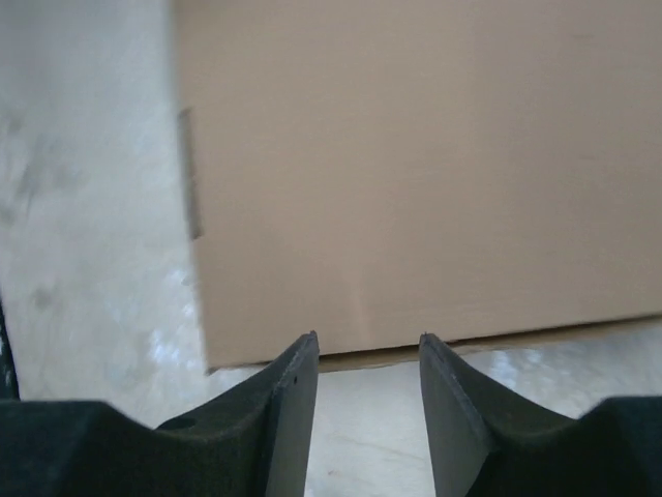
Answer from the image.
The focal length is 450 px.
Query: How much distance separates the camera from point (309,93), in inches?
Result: Roughly 8.3in from the viewpoint.
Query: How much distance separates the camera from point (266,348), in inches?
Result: Somewhere near 8.3in.
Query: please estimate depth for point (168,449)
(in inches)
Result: It's roughly 1.8in from the lens.
